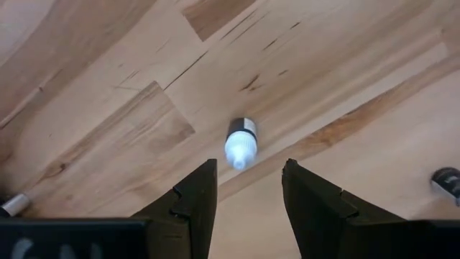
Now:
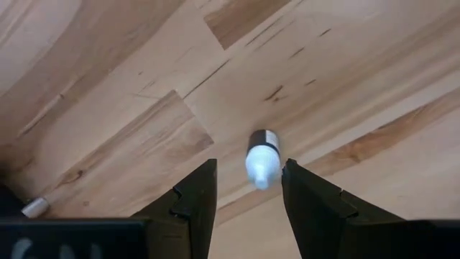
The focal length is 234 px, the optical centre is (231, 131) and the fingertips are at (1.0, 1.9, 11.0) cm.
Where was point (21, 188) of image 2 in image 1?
out of view
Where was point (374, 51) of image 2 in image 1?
[339, 43]
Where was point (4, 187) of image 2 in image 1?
out of view
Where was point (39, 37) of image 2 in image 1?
[14, 28]
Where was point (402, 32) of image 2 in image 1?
[362, 25]
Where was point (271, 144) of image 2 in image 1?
[248, 130]
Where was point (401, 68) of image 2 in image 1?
[364, 58]
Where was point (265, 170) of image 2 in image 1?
[243, 154]
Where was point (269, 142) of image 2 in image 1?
[247, 128]
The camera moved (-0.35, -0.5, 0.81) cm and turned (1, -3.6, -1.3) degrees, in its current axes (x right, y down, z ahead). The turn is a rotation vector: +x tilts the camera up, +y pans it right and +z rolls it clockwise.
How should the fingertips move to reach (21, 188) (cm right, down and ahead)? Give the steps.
Match in image 1: out of view, so can't triangulate
Depth by eye ~ 20.5 cm
Right of the camera ~ -18.8 cm
Down from the camera ~ 5.1 cm
From the fingertips = (right, down, depth) - fingertips = (-18.8, 5.1, 20.5) - (1.0, 1.9, 11.0) = (-19.8, 3.2, 9.5) cm
Would closing now pinch that exact spot? no
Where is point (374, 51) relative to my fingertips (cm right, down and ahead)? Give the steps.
Match in image 1: (339, 43)
Lens distortion: small
Without the rotation = (339, 43) rotated by (-1, 3.6, 1.3) degrees = (359, 48)
Shift in x = 359 - 374 = -15 px
Pixels from centre = 359 - 231 = 128 px
Depth = (focal length * move right - pixels from centre * move ahead) / shift = (234 * (-0.35) - 128 * 0.81) / (-15) = (-81.9 - 103.68) / (-15) = -185.58 / (-15) = 12.4 cm
Right of the camera = (x - centre x) * depth / focal length = (374 - 231) * 12.4 / 234 = 7.6 cm
Down from the camera = (y - centre y) * depth / focal length = (51 - 131) * 12.4 / 234 = -4.2 cm
From the fingertips = (right, down, depth) - fingertips = (7.6, -4.2, 12.4) - (1.0, 1.9, 11.0) = (6.6, -6.1, 1.4) cm
Would closing now pinch that exact spot? no
